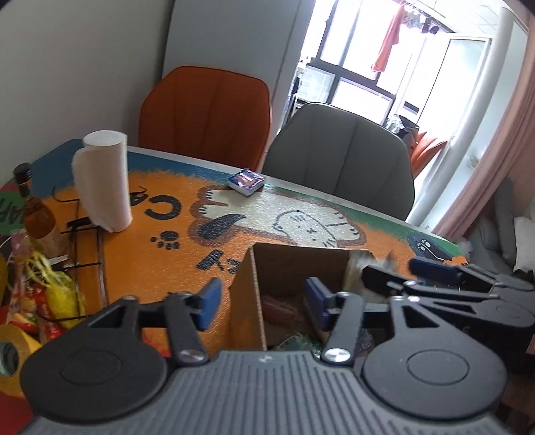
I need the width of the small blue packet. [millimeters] 61
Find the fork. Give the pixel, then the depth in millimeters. Fork not visible.
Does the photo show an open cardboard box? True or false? True.
